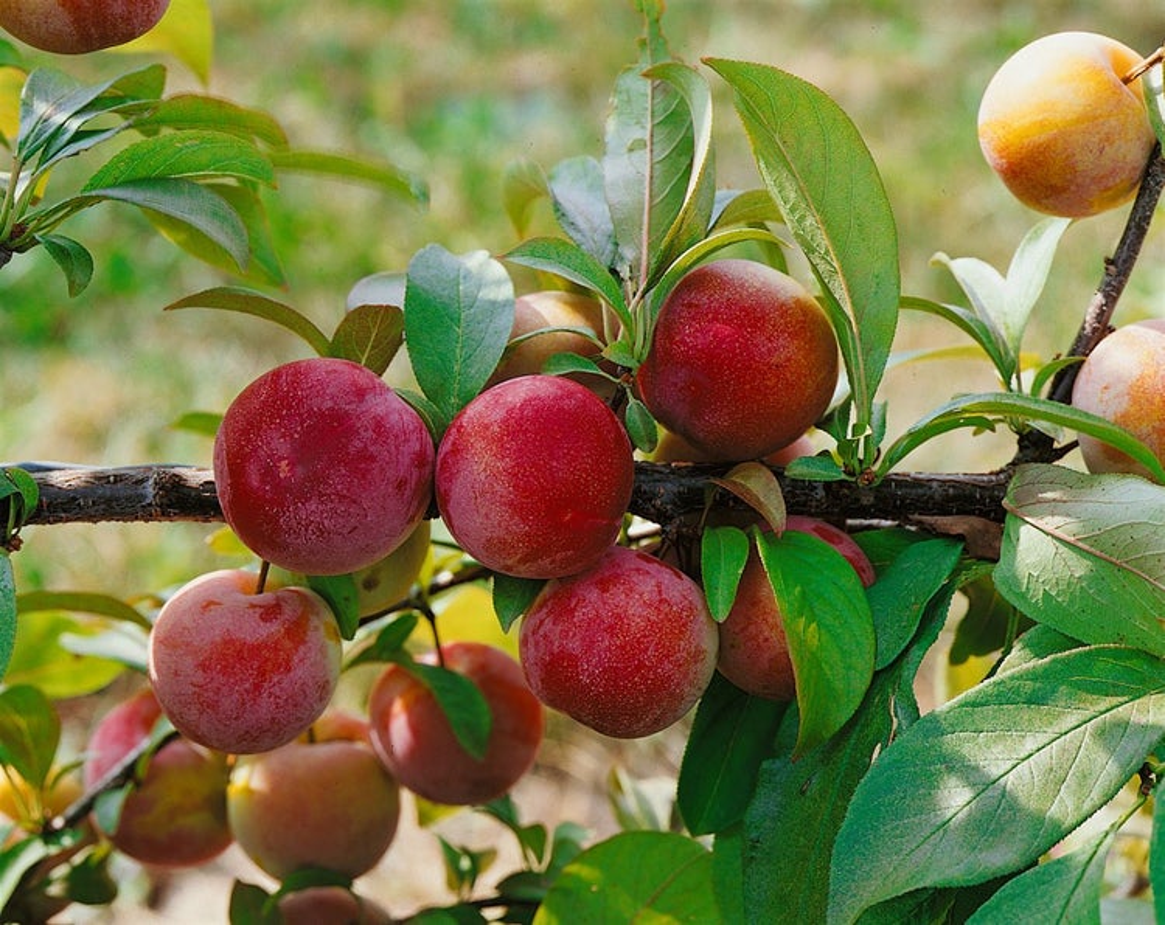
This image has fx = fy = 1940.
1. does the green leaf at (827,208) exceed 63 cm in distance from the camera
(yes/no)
no
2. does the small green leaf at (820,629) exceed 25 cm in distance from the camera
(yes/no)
yes
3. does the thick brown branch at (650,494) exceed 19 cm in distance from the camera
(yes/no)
yes
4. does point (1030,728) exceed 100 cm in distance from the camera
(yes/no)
no
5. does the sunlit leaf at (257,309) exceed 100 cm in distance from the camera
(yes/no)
no
